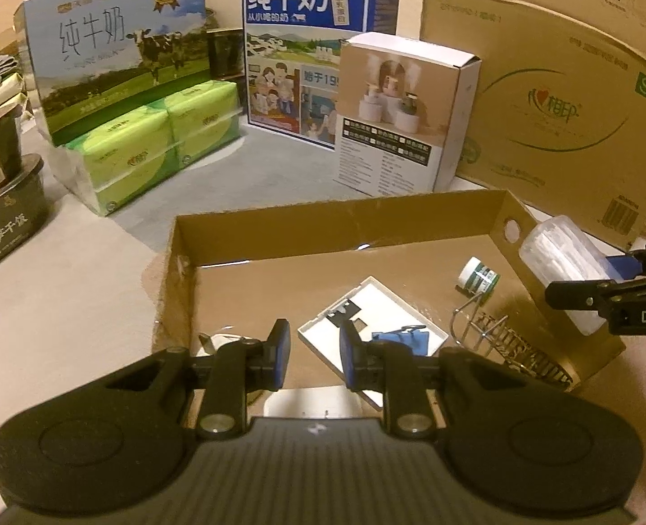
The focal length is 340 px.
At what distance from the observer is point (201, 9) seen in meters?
0.370

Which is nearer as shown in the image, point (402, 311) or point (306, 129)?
point (402, 311)

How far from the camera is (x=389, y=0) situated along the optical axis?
1.114 feet

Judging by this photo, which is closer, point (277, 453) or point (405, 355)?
point (277, 453)

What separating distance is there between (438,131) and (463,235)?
0.391 ft

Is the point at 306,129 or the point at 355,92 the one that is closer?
the point at 355,92

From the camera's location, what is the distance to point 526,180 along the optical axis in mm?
400

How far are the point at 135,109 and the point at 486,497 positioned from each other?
0.504 m

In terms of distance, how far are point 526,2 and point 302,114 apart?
0.368m

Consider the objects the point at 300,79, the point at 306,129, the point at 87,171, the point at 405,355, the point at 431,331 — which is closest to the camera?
the point at 405,355

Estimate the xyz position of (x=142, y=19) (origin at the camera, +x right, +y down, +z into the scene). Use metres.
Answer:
(-0.238, -0.317, 0.307)

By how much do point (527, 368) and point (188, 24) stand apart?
587 mm

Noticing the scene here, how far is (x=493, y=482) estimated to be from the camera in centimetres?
4.2

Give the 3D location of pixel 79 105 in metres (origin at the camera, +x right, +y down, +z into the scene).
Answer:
(-0.305, -0.192, 0.303)

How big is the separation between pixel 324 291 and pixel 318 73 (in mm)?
315

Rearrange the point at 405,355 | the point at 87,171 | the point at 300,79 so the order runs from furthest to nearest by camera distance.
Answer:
the point at 300,79
the point at 87,171
the point at 405,355

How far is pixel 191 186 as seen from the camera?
16.05 inches

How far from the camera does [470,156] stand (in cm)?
43.1

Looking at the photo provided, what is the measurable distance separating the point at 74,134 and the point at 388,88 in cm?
38.5

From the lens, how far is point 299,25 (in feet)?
1.252

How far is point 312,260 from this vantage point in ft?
1.051

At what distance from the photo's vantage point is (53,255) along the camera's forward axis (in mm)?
306

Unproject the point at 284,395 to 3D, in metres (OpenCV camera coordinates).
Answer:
(-0.024, 0.084, 0.198)
